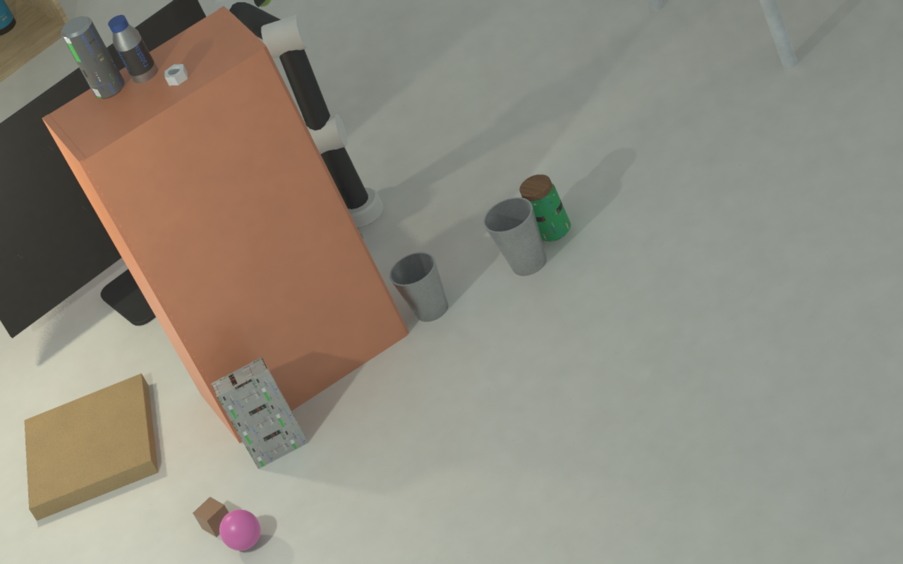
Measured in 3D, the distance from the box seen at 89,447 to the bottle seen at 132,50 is 0.8 m.
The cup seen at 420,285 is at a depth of 4.7 m.
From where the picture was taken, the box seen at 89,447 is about 4.8 m away.
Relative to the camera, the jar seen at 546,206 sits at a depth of 4.7 m.
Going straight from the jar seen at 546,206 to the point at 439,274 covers 0.2 m.
